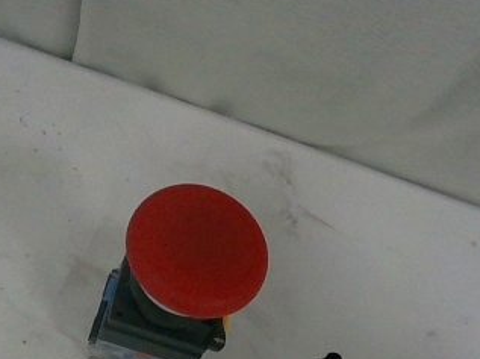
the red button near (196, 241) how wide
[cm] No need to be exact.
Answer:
4 centimeters
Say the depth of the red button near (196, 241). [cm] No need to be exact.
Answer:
15 centimeters
